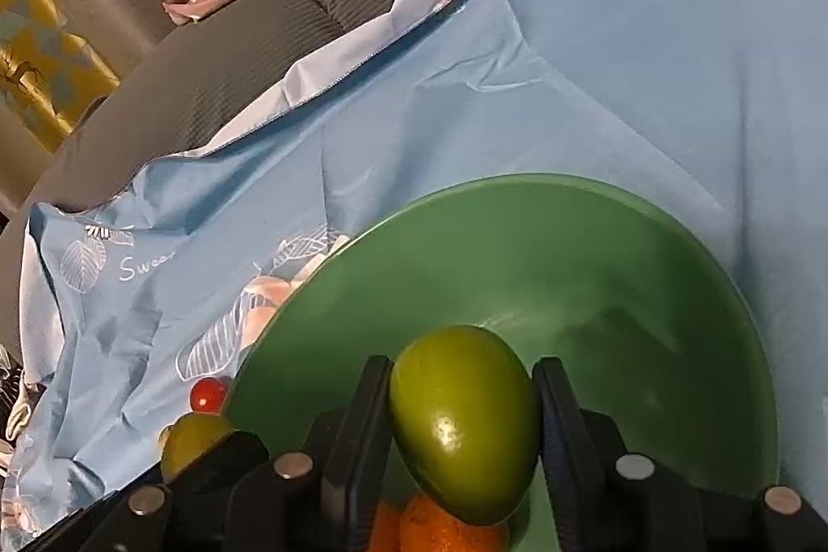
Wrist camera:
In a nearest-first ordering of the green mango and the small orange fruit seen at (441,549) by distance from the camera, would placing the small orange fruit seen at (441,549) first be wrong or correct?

Wrong

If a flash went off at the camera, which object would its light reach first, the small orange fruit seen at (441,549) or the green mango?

The green mango

